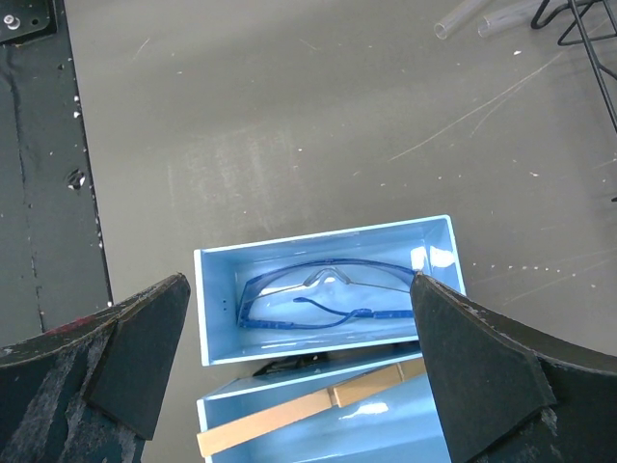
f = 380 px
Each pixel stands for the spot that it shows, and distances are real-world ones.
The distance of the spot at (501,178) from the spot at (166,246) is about 292 millimeters.
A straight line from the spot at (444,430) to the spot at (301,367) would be 190 millimeters long.
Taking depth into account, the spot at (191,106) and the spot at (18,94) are 176 millimeters apart.
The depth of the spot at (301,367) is 295 millimeters.
